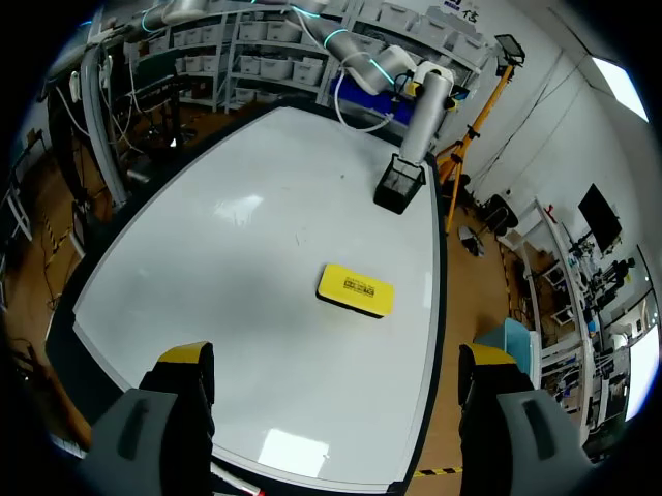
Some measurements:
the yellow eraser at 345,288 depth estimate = 30.1 cm
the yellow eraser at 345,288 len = 10.9 cm
